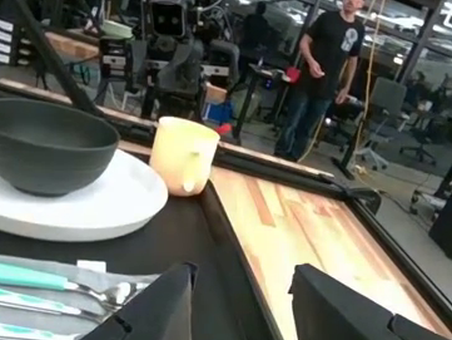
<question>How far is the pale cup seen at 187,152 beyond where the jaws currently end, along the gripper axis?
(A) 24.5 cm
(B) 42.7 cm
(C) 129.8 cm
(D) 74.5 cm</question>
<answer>(B) 42.7 cm</answer>
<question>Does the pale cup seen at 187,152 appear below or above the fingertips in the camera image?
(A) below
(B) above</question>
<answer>(B) above</answer>
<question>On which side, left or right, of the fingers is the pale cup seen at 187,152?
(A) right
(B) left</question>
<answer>(B) left</answer>
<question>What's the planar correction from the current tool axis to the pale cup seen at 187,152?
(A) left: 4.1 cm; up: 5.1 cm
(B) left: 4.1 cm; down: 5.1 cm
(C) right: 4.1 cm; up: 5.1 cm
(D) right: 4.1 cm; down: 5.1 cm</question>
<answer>(B) left: 4.1 cm; down: 5.1 cm</answer>
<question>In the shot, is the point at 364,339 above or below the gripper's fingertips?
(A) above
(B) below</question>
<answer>(B) below</answer>
